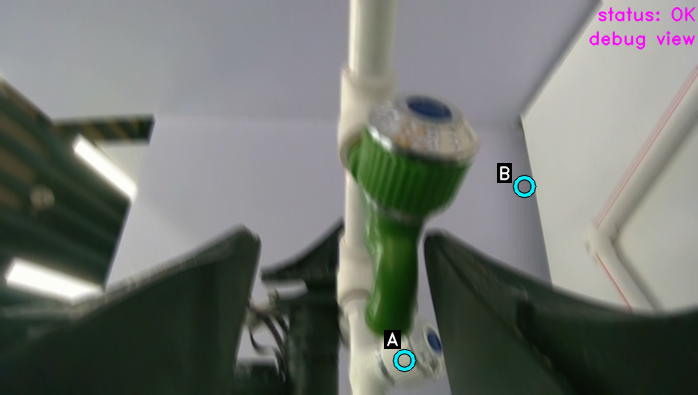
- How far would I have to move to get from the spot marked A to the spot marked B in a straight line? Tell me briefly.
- About 29.1 inches, straight-line.
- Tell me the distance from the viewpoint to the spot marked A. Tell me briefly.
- 8.6 inches.
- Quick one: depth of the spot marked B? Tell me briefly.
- 33.0 inches, roughly.
